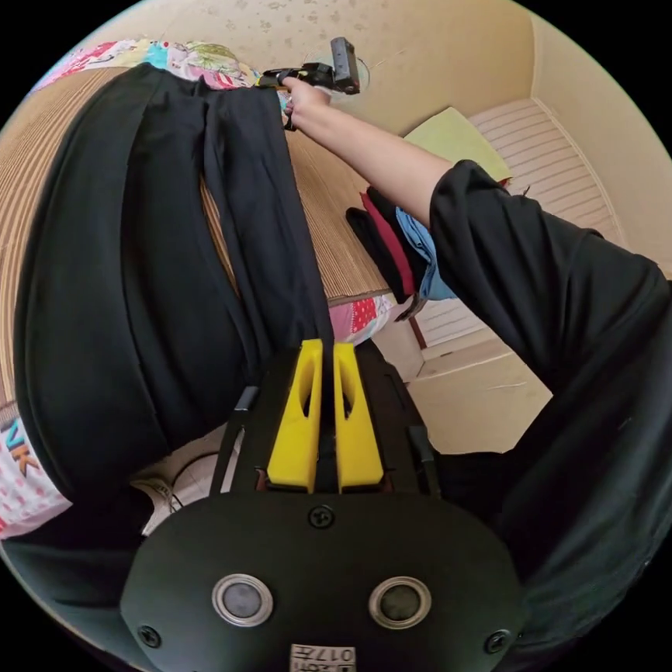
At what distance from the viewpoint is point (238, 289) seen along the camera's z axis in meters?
0.223

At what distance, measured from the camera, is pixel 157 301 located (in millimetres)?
172

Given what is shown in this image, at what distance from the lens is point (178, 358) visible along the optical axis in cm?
17.8

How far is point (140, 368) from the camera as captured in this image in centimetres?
14.8

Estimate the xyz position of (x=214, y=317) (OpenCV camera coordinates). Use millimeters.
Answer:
(-127, -20, 208)

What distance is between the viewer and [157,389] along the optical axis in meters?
0.159

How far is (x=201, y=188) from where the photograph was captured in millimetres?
232

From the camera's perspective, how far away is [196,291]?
20.1 centimetres

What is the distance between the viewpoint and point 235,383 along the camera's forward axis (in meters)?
0.223

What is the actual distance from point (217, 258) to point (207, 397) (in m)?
0.152

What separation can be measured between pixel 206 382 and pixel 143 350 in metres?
0.071

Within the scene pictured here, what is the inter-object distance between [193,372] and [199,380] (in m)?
0.011

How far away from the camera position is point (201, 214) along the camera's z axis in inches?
8.54

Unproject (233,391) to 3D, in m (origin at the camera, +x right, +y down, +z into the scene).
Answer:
(-0.113, 0.060, 0.222)

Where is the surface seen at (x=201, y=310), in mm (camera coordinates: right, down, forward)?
(-138, -28, 200)
